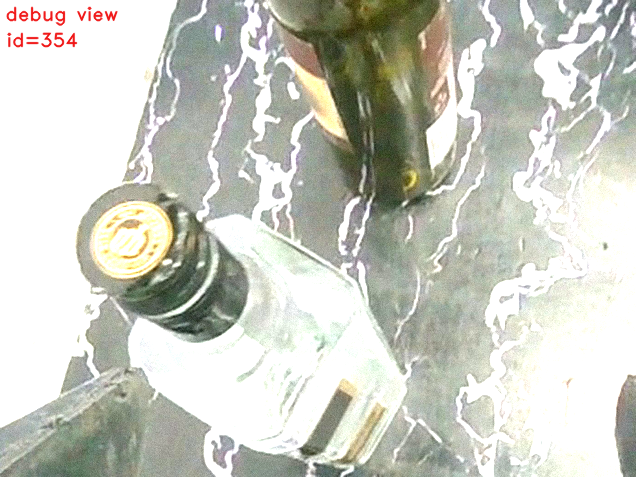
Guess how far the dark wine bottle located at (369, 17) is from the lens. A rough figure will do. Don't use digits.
three hundred ten millimetres
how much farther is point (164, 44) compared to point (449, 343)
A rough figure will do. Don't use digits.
one hundred six millimetres
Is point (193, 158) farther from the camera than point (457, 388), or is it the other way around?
point (193, 158)
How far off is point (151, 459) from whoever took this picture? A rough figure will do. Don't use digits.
four hundred fifty-four millimetres
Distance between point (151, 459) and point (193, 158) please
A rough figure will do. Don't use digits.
one hundred eighty-six millimetres
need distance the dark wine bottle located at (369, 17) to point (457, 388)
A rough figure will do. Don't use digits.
two hundred fifteen millimetres
